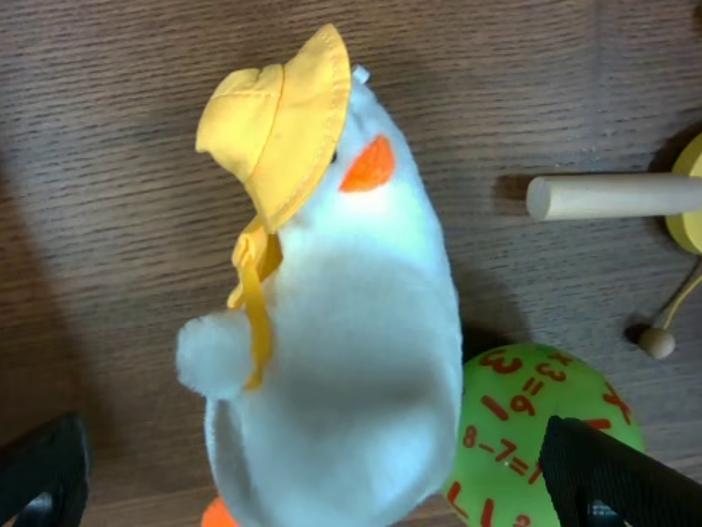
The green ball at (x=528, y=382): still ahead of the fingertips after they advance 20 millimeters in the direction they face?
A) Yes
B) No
A
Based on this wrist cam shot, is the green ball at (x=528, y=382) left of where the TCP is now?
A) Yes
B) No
B
